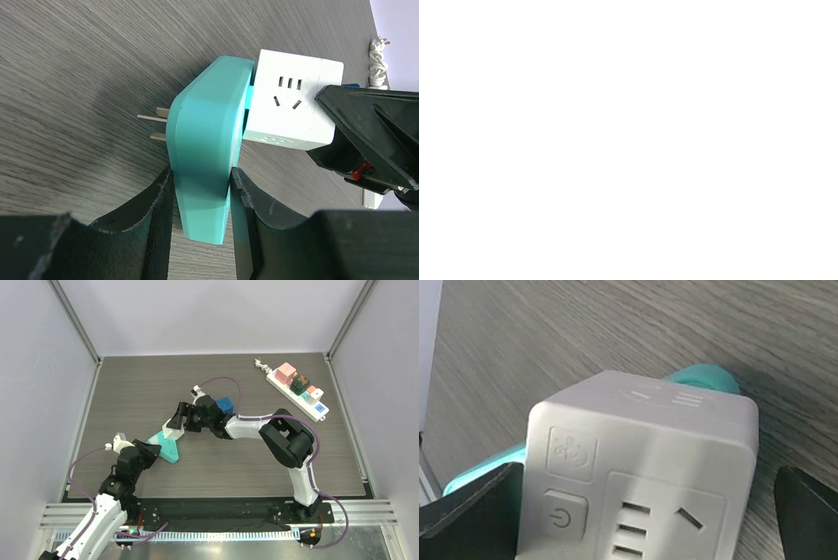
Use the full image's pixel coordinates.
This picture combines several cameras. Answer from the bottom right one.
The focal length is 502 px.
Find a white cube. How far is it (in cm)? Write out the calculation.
Position in the image: (637, 522)
Endpoints: (525, 482), (739, 525)
Size in the image = √((739 − 525)² + (525 − 482)²) = 218 px
True size ≈ 5.6 cm
Depth = focal length × true size ÷ size in the image = 502 × 5.6 ÷ 218 = 12.9 cm
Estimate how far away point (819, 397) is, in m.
0.177
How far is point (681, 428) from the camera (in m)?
0.120
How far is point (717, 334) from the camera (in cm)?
21.2
